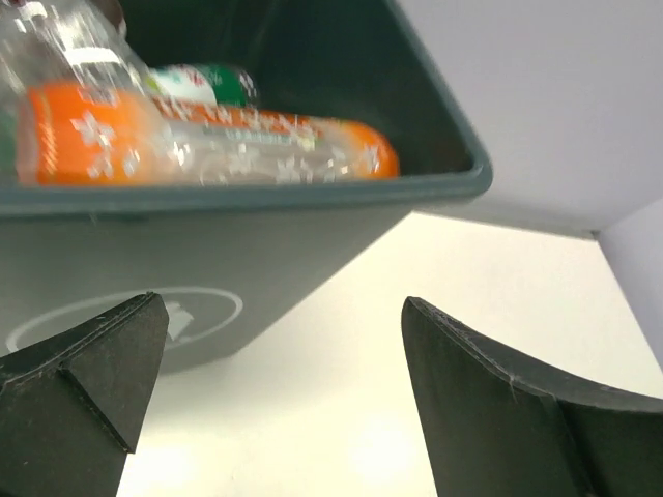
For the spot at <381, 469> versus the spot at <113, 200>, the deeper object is the spot at <381, 469>.
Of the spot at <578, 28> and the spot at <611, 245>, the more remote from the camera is the spot at <611, 245>.
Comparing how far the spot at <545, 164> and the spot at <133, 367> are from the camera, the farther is the spot at <545, 164>.
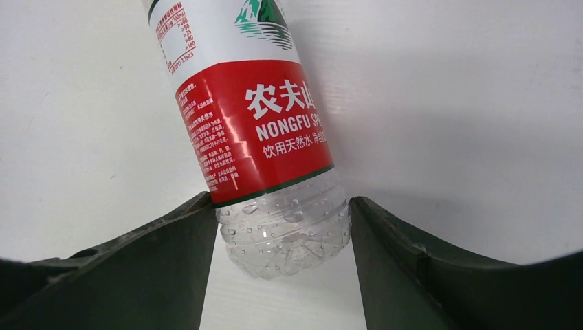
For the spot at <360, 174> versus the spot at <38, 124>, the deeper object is the spot at <38, 124>.
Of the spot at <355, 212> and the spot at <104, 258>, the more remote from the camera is the spot at <355, 212>.
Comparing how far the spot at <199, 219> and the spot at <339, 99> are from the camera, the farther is the spot at <339, 99>.
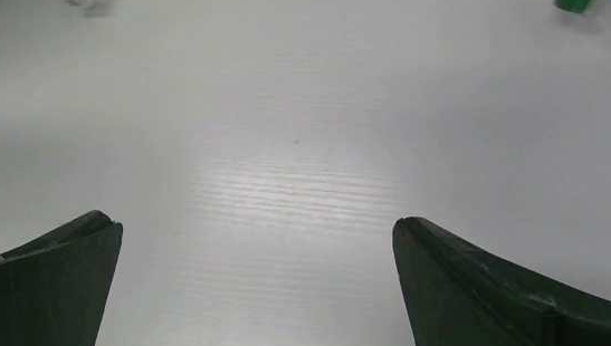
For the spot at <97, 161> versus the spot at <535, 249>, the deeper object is the spot at <97, 161>.
